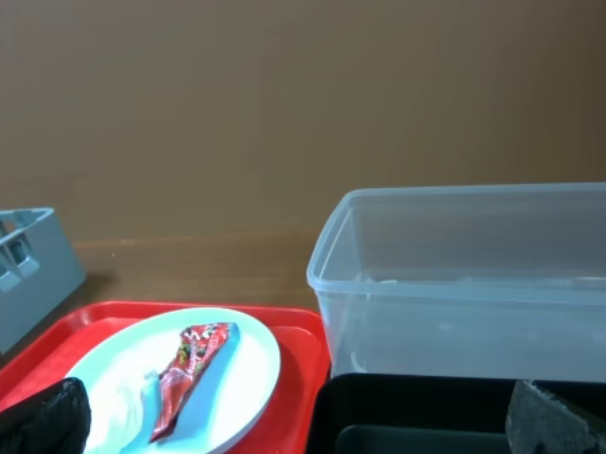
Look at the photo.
* **vertical aim offset for the black tray @ (x=437, y=430), gripper frame (millimetres):** down 170
* **the black tray @ (x=437, y=430) L/R of the jaws:** right
* **shift to point the gripper at the white scrap @ (x=121, y=404) (millimetres):** left 142; down 191
* **the white scrap @ (x=121, y=404) ahead of fingertips along the gripper's pointing direction (millimetres):** 187
* **gripper approach offset of the black tray @ (x=437, y=430) (millimetres):** 145
